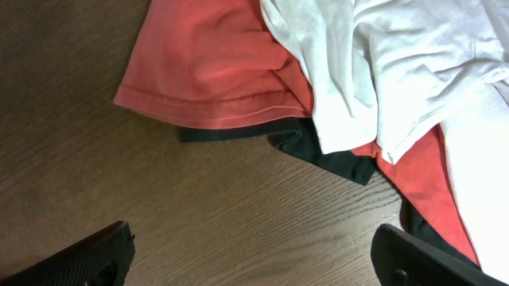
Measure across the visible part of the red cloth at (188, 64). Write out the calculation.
Physical span ≈ 13.0 cm
Edge pixels: (129, 64), (298, 64)
Apparent span = 298 − 129 = 169 px
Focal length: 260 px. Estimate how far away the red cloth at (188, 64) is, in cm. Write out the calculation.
Distance from the camera = focal length × physical span ÷ apparent span = 260 × 13.0 ÷ 169 = 20.0 cm
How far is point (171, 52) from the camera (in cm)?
19.5
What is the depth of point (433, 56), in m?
0.173
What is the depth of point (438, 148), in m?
0.191
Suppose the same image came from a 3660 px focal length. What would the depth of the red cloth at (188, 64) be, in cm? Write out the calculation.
Distance from the camera = focal length × physical span ÷ apparent span = 3660 × 13.0 ÷ 169 = 281.5 cm
